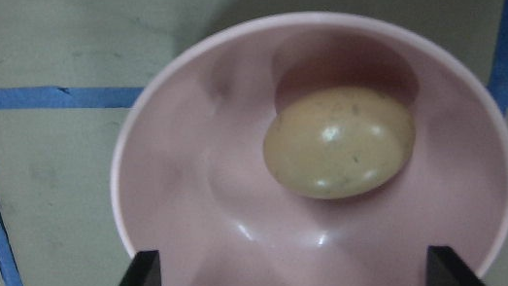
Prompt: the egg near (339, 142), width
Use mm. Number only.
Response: 58

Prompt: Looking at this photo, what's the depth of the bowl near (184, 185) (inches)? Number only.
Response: 7.6

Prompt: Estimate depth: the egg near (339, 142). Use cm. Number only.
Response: 16.9

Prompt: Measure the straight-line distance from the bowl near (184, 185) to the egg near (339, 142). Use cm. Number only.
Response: 7.1

